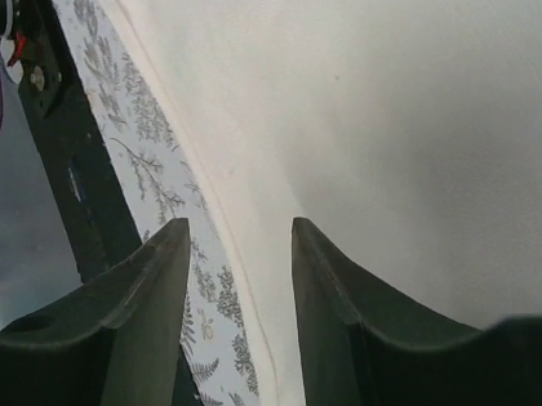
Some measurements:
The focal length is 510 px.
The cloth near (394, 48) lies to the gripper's right.
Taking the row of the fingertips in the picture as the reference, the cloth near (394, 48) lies above it.
